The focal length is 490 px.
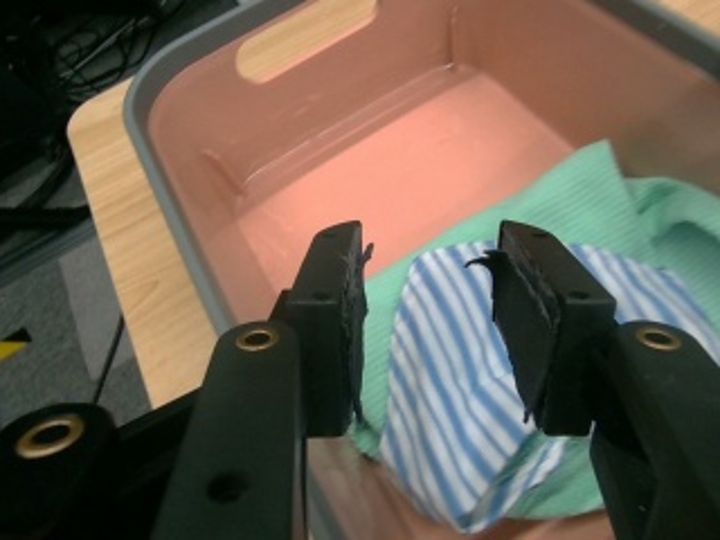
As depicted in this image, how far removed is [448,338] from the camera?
0.630ft

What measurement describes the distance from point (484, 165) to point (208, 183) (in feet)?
0.49

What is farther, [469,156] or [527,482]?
[469,156]

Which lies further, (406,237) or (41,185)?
(41,185)

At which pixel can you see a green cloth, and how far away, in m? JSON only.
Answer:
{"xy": [606, 208], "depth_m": 0.206}

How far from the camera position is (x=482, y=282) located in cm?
20.3

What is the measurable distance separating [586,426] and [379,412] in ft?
0.40

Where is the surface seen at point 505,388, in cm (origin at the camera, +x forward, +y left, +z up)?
(17.7, -5.4, -4.4)

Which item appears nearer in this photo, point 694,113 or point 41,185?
point 694,113

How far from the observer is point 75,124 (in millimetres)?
361

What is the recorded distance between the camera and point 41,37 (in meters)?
1.62

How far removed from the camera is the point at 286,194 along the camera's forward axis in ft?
0.94

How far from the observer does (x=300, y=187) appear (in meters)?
0.29

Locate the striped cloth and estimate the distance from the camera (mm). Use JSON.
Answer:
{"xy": [448, 381], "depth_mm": 184}

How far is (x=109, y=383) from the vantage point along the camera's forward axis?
41.87 inches

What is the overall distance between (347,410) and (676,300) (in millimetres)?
162

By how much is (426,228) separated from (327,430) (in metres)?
0.18

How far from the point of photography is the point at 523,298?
0.09 metres

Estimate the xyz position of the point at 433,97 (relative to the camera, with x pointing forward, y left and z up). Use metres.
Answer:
(0.293, -0.045, 0.104)
